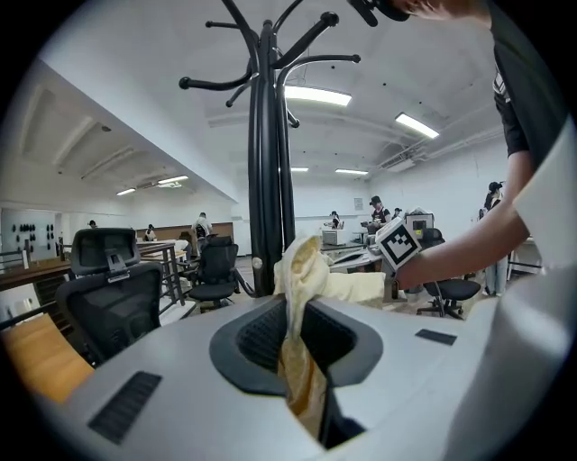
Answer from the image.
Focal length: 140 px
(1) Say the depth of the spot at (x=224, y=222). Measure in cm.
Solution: 498.8 centimetres
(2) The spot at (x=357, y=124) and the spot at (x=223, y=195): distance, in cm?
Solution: 400.2 centimetres
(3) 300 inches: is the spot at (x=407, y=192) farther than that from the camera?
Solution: no
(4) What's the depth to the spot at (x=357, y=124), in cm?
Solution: 249.3 centimetres
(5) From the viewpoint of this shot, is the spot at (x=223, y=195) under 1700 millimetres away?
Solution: no
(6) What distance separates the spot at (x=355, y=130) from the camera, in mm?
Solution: 2513 millimetres
